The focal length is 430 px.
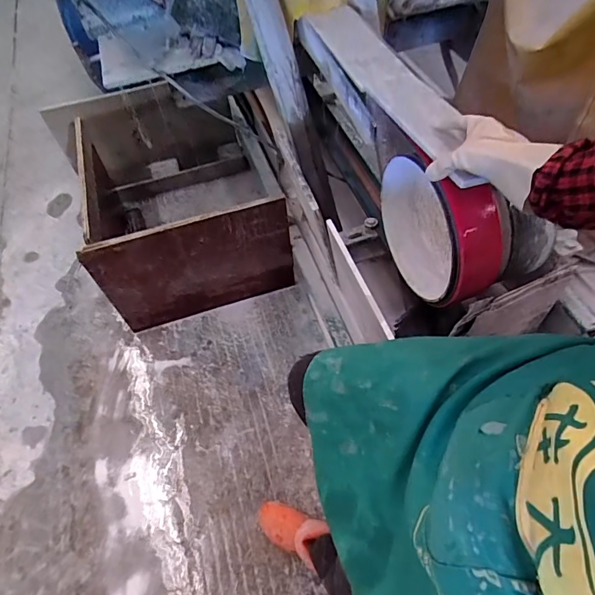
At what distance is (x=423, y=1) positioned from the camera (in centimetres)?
109.1

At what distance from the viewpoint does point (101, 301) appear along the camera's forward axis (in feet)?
4.991

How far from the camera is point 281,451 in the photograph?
117.3cm

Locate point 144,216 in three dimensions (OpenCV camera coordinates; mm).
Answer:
(-634, -334, 1778)

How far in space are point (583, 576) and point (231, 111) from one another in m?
1.863

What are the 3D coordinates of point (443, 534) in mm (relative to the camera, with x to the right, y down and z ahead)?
(122, 198, 358)

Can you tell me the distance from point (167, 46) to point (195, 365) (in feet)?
2.915

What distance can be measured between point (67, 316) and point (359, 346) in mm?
1240

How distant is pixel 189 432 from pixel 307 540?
499 millimetres

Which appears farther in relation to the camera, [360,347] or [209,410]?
[209,410]

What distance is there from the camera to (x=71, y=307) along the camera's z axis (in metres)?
1.507

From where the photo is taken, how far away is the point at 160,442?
1.220m

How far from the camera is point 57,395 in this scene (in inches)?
52.16

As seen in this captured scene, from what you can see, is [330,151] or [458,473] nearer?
[458,473]

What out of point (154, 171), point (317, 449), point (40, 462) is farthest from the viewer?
point (154, 171)

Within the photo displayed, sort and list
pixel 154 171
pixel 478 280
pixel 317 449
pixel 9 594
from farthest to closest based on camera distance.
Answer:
pixel 154 171, pixel 9 594, pixel 478 280, pixel 317 449

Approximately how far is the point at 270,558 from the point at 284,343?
1.926 ft

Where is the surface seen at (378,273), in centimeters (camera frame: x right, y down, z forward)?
(25.5, -7.6, 135.5)

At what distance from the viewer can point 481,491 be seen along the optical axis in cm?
31.5

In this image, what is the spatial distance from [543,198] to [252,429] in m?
0.968

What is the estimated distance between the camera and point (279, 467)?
1.150 m

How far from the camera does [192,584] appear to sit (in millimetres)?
1014

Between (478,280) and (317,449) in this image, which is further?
(478,280)
